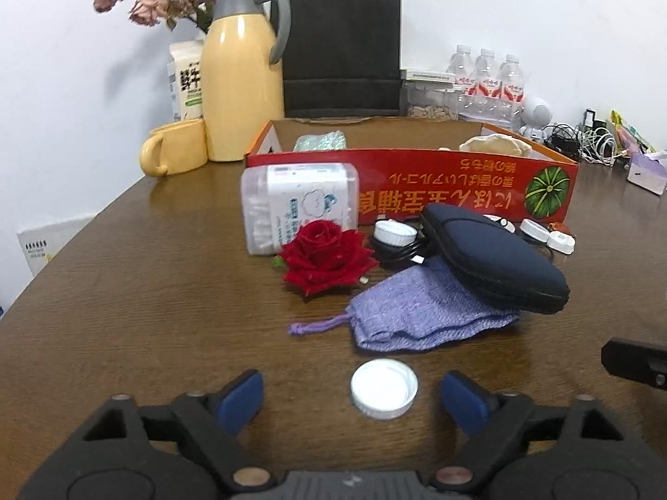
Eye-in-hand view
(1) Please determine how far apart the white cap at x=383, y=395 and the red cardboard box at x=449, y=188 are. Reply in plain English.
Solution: The white cap and the red cardboard box are 20.9 centimetres apart.
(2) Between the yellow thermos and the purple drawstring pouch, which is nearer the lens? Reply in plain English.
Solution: From the camera's viewpoint, the closer of the purple drawstring pouch and the yellow thermos is the purple drawstring pouch.
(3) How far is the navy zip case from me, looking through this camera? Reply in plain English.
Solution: From the viewpoint of this photo, the navy zip case is 16.6 centimetres away.
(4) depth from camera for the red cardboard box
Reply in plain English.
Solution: Looking through the camera, the red cardboard box is about 29.0 centimetres away.
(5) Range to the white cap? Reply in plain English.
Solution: The range from the camera to the white cap is 14.9 centimetres.
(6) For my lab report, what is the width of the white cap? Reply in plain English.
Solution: The physical width of the white cap comes out to 3.0 centimetres.
